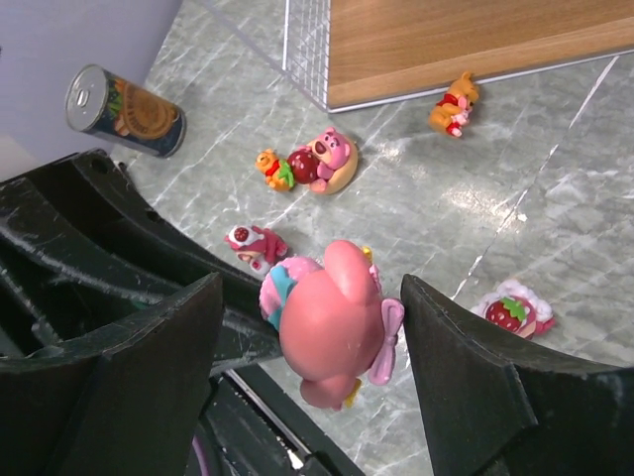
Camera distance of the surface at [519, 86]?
about 12 in
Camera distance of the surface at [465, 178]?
about 13 in
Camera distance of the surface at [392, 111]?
about 14 in
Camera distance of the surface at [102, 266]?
about 6 in
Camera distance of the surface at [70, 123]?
about 17 in
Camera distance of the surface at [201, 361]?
about 5 in
